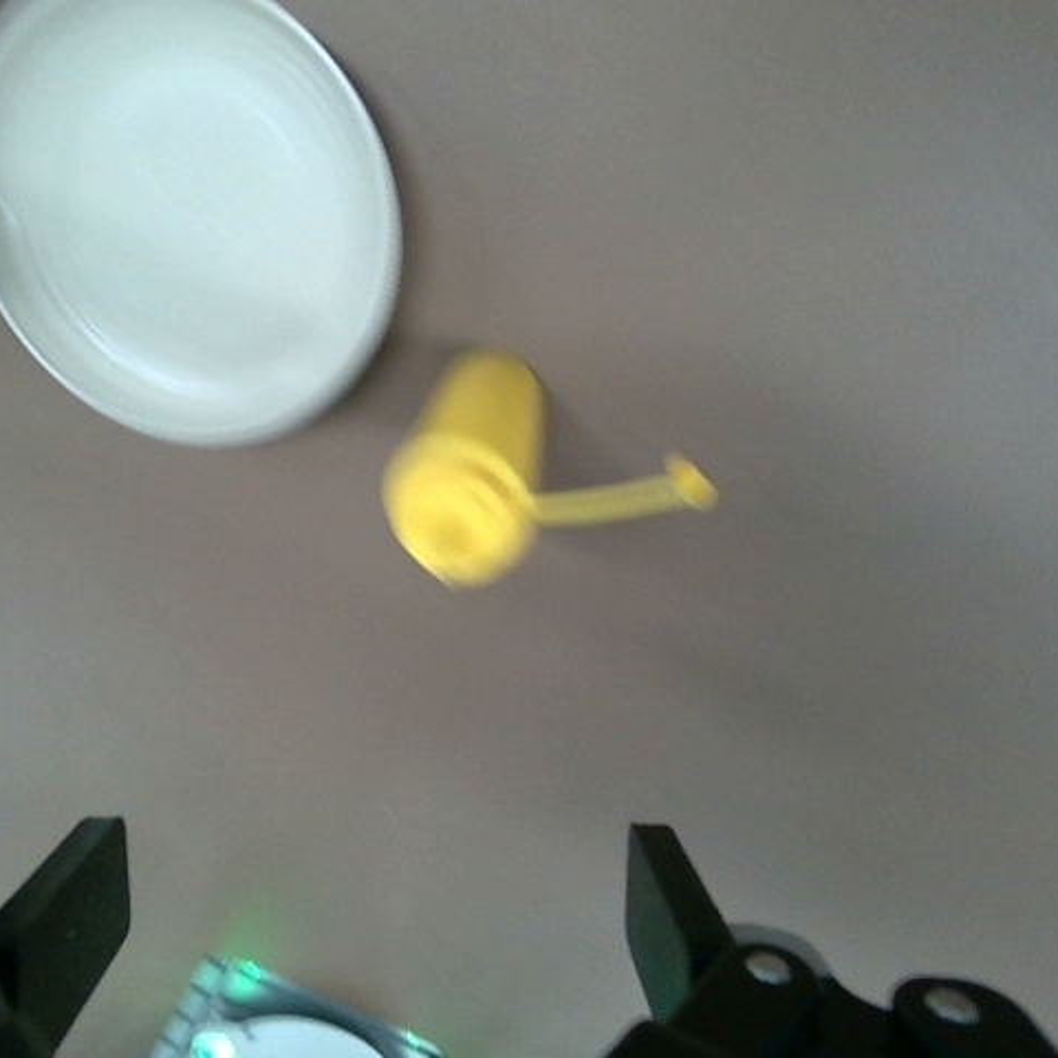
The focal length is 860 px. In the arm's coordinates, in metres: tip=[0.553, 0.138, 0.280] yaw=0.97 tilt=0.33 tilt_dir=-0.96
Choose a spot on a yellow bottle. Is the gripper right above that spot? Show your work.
Yellow bottle: pixel (472, 466)
Where the gripper would land: (452, 547)
Offset right in the picture ≈ 0.005 m
Offset up in the picture ≈ 0.024 m
Picture right, in the arm's axes = (cos(yaw), sin(yaw)) = (cos(0.97), sin(0.97)) = (0.565, 0.825)
Picture up, in the arm's axes = (-sin(yaw), cos(yaw)) = (-0.825, 0.565)
Move = offset right × picture right + offset up × picture up = 0.005 × (0.565, 0.825) + 0.024 × (-0.825, 0.565) = (-0.017, 0.018) m
Goal = tip + move = (0.553, 0.138) + (-0.017, 0.018) = (0.536, 0.156) m
Distance to move = √((-0.017)² + 0.018²) = 0.025 m
Lined up (within 0.02 m)? 0.025 ≥ 0.02, so no
